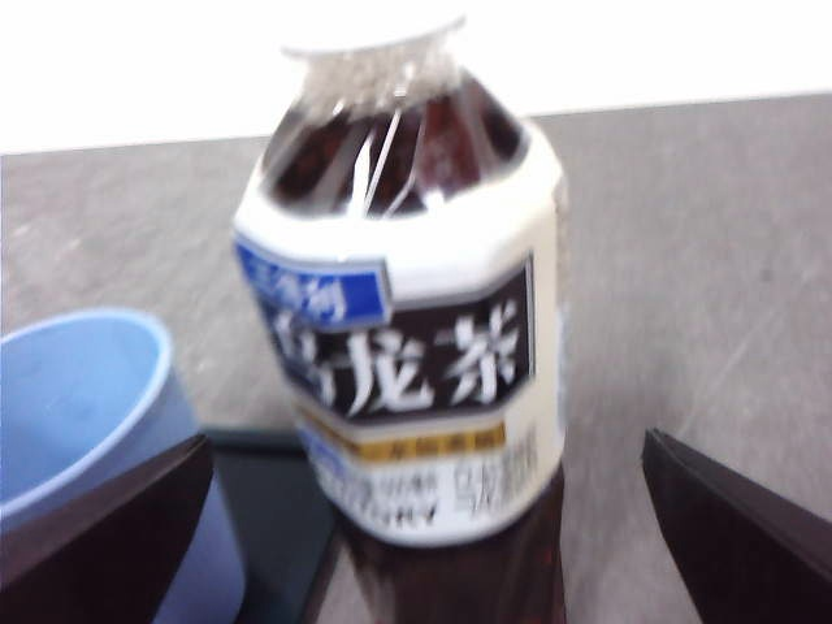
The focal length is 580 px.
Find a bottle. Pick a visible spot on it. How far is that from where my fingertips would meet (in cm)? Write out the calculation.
Where the fingertips would meet: at (431, 450), depth: about 12.3 cm
Bottle: at (397, 226), depth: about 9.9 cm
Ahead = object depth - fingertip depth = 9.9 - 12.3 = -2.4 cm
Right of the fingertips: about -0.6 cm
Down from the fingertips: about -4.4 cm
Straight-line distance = sqrt(ahead^2 + right^2 + down^2) = sqrt((-2.4)^2 + (-0.6)^2 + (-4.4)^2) = 5.0 cm
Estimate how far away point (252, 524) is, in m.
0.248
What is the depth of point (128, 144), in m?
0.678
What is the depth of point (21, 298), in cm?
43.6
